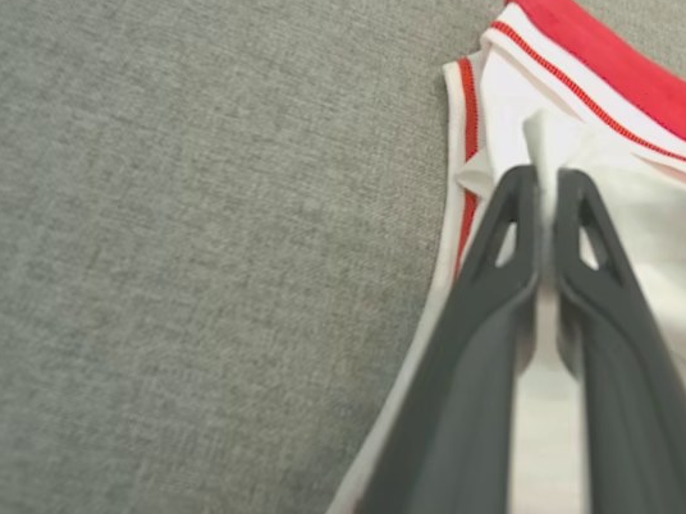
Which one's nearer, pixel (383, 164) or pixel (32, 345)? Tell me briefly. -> pixel (32, 345)
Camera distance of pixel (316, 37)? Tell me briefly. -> About 5.9 in from the camera.
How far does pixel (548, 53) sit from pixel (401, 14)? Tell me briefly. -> It's about 1.7 in.
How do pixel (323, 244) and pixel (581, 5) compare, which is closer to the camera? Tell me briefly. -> Pixel (323, 244) is the nearer one.
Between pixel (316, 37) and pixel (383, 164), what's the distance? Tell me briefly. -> It comes to 1.5 in.
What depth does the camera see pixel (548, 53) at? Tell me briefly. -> Depth: 6.5 in.
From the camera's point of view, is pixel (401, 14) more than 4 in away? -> Yes
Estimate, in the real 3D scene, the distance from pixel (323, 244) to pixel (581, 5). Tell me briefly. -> Around 4.9 in.
